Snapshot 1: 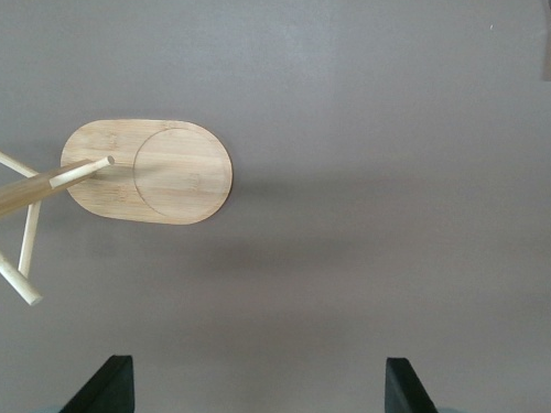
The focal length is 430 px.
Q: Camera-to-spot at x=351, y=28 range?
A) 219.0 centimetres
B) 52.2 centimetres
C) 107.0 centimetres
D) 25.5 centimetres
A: B)
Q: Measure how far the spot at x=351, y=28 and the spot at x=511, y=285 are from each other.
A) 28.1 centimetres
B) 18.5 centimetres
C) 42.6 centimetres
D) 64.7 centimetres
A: C)
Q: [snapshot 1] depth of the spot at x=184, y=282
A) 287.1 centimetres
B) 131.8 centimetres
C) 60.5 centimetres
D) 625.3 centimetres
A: C)
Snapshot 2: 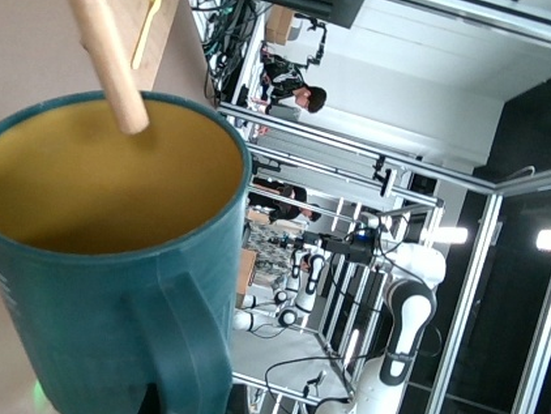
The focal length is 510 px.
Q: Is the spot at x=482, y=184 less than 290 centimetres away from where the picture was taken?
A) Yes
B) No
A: A)
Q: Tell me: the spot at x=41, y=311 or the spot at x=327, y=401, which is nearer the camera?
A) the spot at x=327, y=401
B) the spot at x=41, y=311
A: B)
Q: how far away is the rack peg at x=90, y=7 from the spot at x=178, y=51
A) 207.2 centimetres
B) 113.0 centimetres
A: B)
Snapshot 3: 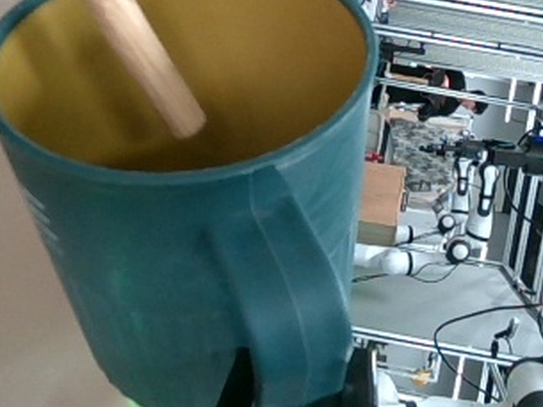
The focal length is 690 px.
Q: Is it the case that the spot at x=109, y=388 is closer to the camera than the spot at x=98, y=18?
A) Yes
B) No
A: B)
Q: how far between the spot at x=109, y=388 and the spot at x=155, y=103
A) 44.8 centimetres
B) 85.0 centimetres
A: B)
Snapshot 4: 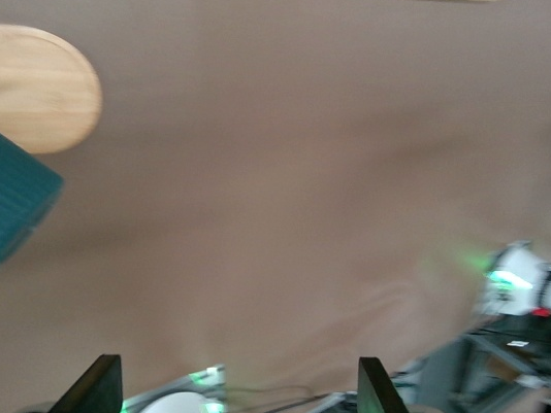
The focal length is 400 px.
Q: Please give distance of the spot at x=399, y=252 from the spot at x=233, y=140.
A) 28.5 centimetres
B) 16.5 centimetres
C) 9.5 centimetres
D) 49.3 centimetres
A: D)
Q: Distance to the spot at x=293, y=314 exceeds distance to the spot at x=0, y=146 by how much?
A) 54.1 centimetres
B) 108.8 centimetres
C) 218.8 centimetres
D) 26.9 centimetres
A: A)
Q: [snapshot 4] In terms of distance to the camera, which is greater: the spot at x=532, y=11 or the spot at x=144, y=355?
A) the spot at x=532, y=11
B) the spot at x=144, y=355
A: A)
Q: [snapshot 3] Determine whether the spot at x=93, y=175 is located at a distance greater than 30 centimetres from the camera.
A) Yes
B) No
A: B)
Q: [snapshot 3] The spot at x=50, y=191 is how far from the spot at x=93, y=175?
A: 1.3 centimetres.
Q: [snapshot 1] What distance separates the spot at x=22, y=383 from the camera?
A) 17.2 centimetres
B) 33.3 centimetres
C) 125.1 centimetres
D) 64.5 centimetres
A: D)
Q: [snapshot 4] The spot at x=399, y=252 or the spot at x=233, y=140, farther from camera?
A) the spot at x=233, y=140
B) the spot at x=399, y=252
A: B)
